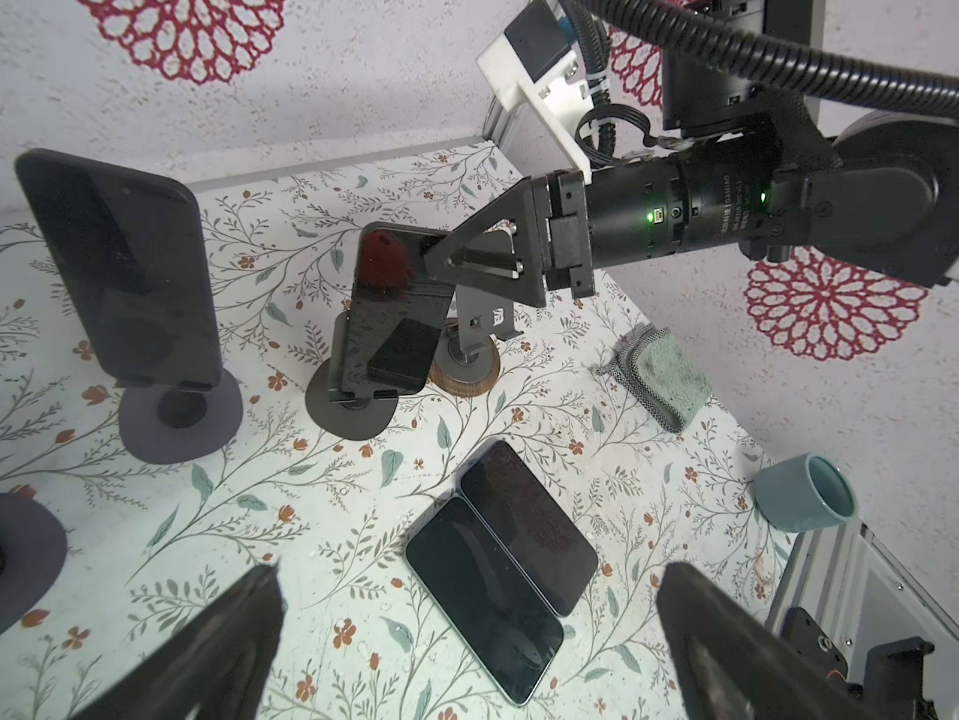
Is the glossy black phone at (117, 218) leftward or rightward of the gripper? Left
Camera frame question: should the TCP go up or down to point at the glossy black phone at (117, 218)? Up
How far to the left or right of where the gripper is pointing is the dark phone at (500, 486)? 0.016 m to the right
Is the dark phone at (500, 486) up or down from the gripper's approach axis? Down
